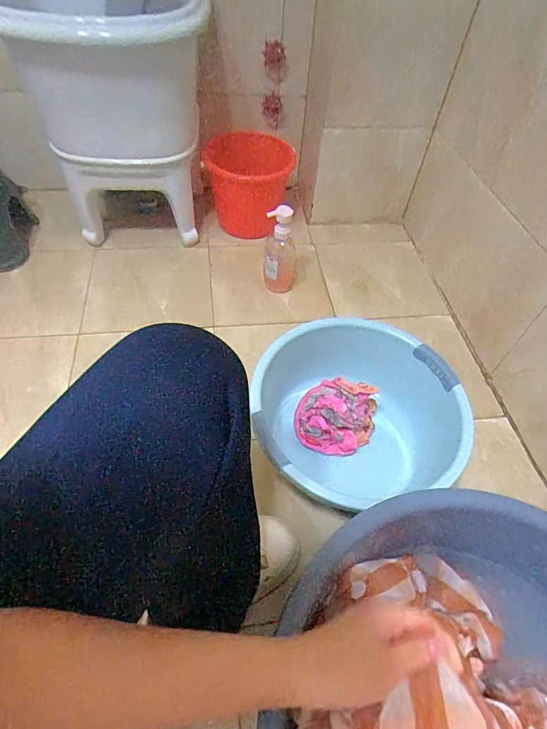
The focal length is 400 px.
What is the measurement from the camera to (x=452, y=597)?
0.569m

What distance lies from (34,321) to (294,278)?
613 millimetres

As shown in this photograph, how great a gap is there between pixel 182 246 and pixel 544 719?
114.9cm

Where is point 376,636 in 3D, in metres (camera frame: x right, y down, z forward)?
(0.075, 0.198, 0.294)

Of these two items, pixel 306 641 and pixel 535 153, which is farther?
pixel 535 153

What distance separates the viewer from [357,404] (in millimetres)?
719

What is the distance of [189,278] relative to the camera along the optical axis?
3.360 ft

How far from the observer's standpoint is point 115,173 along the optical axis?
35.91 inches

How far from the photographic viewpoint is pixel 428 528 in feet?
1.879

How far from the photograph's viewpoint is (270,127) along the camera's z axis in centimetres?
118.9

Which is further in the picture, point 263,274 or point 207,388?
point 263,274

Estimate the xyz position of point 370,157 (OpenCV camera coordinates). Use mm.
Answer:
(267, -569, 1113)

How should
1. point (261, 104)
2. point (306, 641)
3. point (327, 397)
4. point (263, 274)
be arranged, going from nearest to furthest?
point (306, 641)
point (327, 397)
point (263, 274)
point (261, 104)

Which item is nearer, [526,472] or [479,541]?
[479,541]

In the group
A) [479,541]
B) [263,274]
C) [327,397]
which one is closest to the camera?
[479,541]

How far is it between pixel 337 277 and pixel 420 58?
1.748 feet

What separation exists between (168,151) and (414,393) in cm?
76.4

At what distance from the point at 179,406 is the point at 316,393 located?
1.391ft

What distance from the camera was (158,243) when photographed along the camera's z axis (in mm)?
1106

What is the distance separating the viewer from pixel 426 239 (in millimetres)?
1211

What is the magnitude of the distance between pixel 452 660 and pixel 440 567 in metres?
0.329

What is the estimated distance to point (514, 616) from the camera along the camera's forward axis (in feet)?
1.870

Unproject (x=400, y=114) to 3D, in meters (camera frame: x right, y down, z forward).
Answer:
(0.330, -0.649, 1.050)
